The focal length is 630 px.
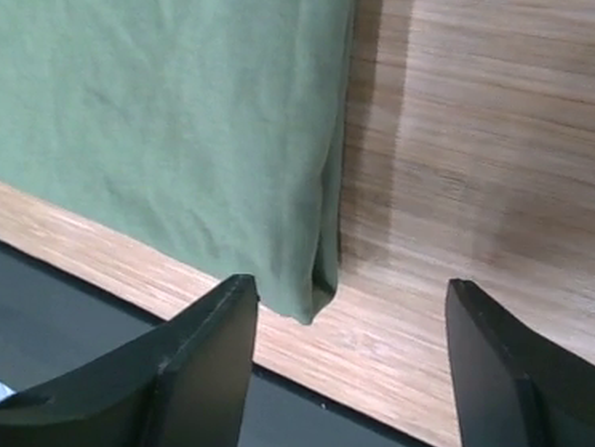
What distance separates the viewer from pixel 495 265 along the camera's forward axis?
0.149m

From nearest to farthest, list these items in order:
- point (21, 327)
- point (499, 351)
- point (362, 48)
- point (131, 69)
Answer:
point (499, 351) → point (362, 48) → point (131, 69) → point (21, 327)

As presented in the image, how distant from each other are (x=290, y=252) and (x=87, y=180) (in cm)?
9.4

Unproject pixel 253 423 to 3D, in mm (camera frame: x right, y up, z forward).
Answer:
(-17, -77, 246)

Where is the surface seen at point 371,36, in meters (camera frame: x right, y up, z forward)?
(0.017, 0.042, 0.140)

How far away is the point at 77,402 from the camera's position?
71 mm

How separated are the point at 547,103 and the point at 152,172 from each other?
12.9cm

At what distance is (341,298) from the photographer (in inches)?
7.36

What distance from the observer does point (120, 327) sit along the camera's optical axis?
0.271m

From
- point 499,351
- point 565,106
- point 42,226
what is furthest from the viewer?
point 42,226

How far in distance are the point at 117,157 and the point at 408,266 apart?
0.108 meters

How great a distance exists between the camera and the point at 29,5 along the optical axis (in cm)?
20.9

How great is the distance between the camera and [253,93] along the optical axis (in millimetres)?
163

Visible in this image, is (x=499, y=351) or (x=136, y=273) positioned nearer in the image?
(x=499, y=351)

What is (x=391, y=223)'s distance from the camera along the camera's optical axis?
0.532 ft

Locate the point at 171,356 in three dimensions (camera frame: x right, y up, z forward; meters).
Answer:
(-0.018, -0.019, 0.093)

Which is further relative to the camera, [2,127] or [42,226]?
[42,226]

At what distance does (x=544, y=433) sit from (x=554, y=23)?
3.22 inches

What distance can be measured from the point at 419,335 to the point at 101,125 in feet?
0.408

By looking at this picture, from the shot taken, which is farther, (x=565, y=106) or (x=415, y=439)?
(x=415, y=439)

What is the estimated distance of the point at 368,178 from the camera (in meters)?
0.160

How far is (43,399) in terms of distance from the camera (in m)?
0.075

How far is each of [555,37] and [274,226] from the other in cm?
9.2
